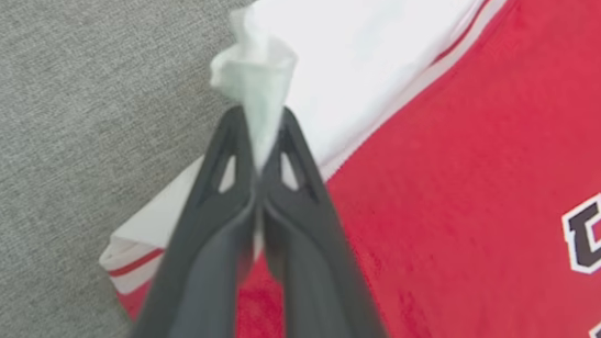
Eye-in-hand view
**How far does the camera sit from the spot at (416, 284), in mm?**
approximately 195 mm

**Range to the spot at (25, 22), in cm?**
approximately 18.1 cm

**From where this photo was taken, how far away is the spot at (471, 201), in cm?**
approximately 20.3 cm

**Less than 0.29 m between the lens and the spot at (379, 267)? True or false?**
true

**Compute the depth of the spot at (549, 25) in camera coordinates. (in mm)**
approximately 218 mm

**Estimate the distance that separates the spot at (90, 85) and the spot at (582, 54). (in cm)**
approximately 19.0 cm

